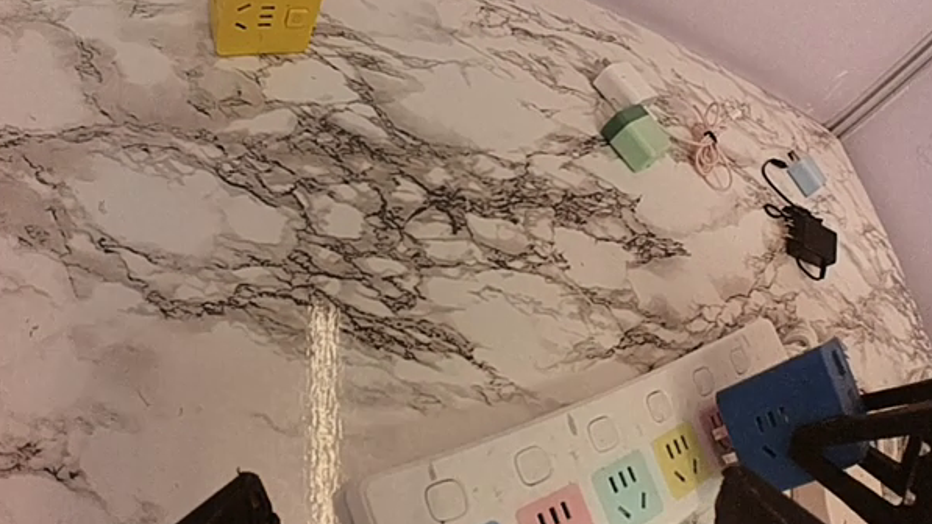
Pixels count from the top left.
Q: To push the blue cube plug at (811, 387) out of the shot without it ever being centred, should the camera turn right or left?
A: left
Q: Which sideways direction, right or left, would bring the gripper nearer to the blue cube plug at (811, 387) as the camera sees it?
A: right
